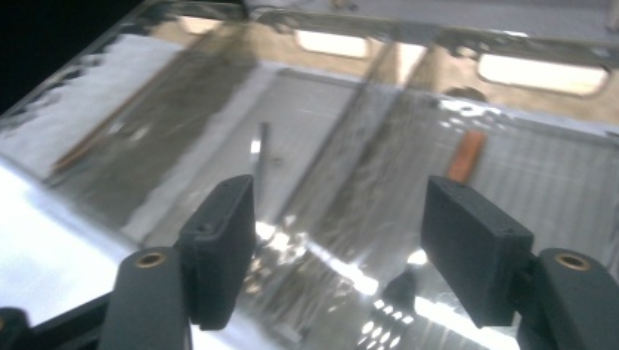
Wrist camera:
Input: Range to the point at [582, 172]? Use a full sentence.
Output: The image puts the point at [582, 172] at a depth of 0.244 m.
Input: What's the camera's distance to the point at [96, 143]? Use a full sentence.
Output: The camera sees the point at [96, 143] at a depth of 0.383 m.
Input: closest to cam between the wooden-handled utensil @ [469, 155] and the point at [390, 117]? Use a full sentence.
Output: The nearer to the camera, of the wooden-handled utensil @ [469, 155] and the point at [390, 117], is the point at [390, 117].
Input: How far away from the viewer does the point at [166, 180] sit? Use a full sentence.
Output: Looking through the camera, the point at [166, 180] is about 0.329 m away.
Input: How far does the point at [396, 105] lie from the point of view of this shot? Use a full sentence.
Output: The point at [396, 105] sits 0.224 m from the camera.
Input: How far away from the viewer does the point at [610, 170] sit? Use a full sentence.
Output: Seen from the camera, the point at [610, 170] lies at a depth of 0.240 m.
Input: Guess how far the point at [188, 201] is from the lens. Use a full sentence.
Output: The camera sees the point at [188, 201] at a depth of 0.306 m.
